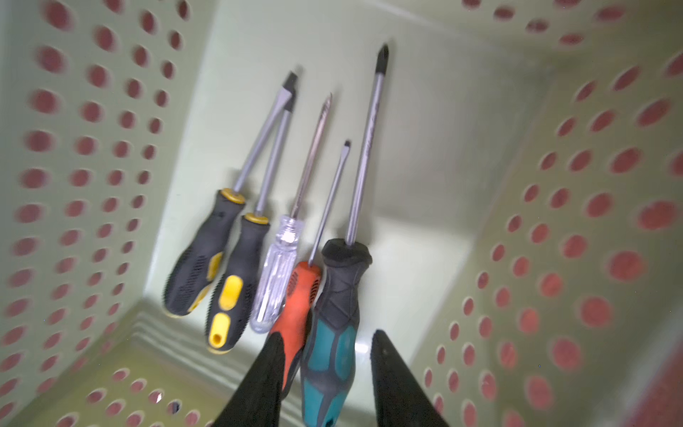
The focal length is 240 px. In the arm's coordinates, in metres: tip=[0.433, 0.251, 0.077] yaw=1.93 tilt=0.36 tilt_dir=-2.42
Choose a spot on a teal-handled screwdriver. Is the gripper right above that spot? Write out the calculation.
Teal-handled screwdriver: at (338, 296)
Where the gripper would land: (343, 298)
Offset right in the picture ≈ -0.003 m
Offset up in the picture ≈ 0.001 m
Picture right, in the arm's axes = (cos(yaw), sin(yaw)) = (cos(1.93), sin(1.93)) = (-0.352, 0.936)
Picture up, in the arm's axes = (-sin(yaw), cos(yaw)) = (-0.936, -0.352)
Move = offset right × picture right + offset up × picture up = -0.003 × (-0.352, 0.936) + 0.001 × (-0.936, -0.352) = (0.000, -0.003) m
New position = tip + move = (0.433, 0.251) + (0.000, -0.003) = (0.433, 0.248) m
Distance to move = √(0.000² + (-0.003)²) = 0.003 m
Lined up (within 0.02 m)? 0.003 < 0.02, so yes
